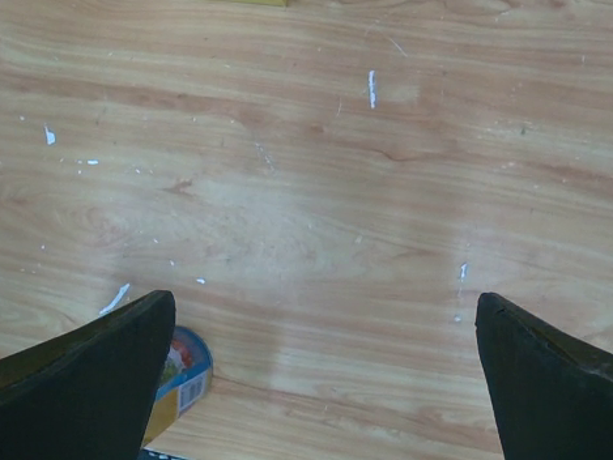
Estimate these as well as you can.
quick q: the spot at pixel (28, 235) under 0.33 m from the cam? no
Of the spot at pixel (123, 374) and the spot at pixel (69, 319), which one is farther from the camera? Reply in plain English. the spot at pixel (69, 319)
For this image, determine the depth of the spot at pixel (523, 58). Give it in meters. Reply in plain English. The depth is 0.335 m.
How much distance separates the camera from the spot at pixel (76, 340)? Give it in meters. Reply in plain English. That's 0.108 m.
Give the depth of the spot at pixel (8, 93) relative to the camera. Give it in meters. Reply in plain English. It's roughly 0.419 m from the lens.
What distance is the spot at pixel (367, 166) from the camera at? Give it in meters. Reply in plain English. It's 0.358 m away.
